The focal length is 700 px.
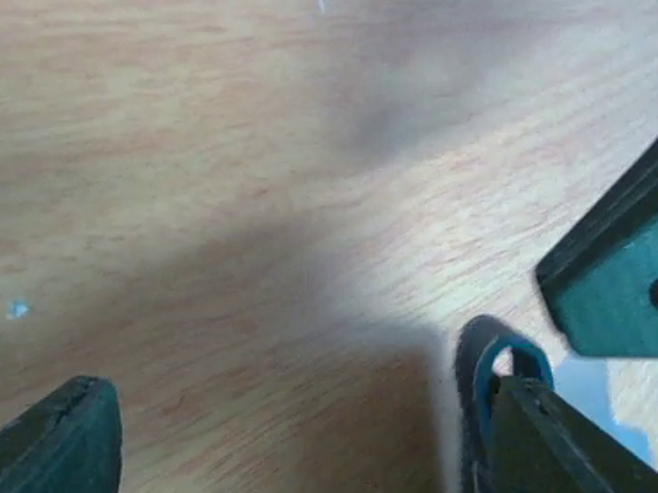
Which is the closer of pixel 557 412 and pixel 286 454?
pixel 557 412

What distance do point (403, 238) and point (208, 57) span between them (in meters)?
0.072

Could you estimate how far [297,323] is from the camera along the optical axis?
0.157m

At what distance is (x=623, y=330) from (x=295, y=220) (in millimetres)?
71

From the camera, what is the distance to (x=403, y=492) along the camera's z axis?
179 mm

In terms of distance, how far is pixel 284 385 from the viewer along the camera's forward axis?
0.154 metres

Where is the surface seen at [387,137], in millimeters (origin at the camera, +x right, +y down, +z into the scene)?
(15, -29, 183)

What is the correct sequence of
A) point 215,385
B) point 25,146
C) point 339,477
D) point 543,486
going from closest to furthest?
point 543,486 → point 25,146 → point 215,385 → point 339,477

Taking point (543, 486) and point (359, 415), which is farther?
point (359, 415)

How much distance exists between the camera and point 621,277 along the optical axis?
0.391 ft

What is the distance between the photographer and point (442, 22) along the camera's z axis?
8.08 inches

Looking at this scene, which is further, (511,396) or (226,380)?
(226,380)

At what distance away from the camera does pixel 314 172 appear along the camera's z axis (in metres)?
0.164

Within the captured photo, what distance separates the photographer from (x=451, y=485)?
0.633 ft

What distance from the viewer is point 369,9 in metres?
0.182

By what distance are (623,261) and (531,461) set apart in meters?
0.048

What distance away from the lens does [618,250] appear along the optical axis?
0.117 meters

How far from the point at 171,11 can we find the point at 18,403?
0.079 m

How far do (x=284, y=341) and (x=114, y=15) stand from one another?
0.252 ft

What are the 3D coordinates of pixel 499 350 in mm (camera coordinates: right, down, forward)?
(47, 28, 197)

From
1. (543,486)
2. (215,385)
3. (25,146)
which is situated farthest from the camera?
(215,385)

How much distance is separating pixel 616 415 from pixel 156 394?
194 millimetres

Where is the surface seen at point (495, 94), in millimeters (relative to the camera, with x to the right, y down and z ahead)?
(54, -49, 223)
